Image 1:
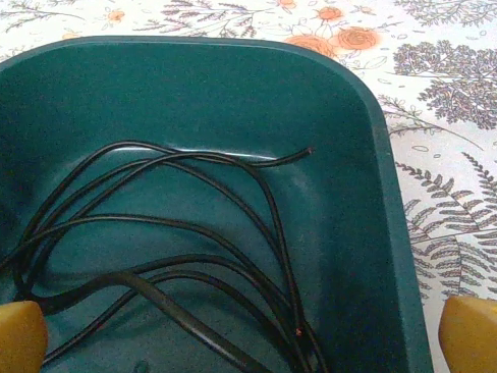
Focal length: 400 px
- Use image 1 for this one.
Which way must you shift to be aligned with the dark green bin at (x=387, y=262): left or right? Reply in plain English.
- My answer: right.
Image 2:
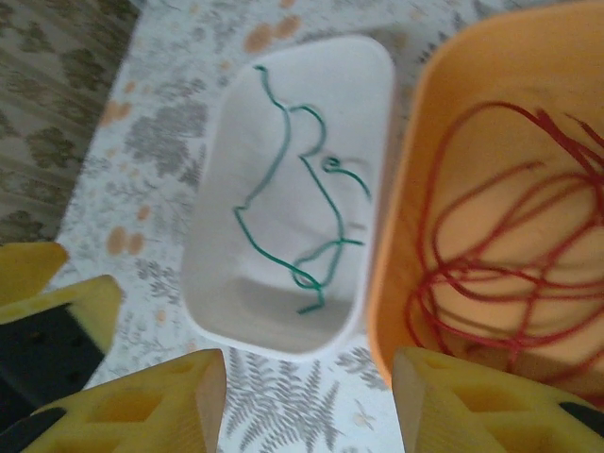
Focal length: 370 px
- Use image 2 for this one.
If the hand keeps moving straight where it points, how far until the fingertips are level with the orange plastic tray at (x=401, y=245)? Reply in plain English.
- Around 0.140 metres to go.
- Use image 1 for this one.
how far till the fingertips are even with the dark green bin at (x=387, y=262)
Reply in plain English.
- Roughly 0.019 metres.
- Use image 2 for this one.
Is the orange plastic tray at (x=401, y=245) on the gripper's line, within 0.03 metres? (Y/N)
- N.
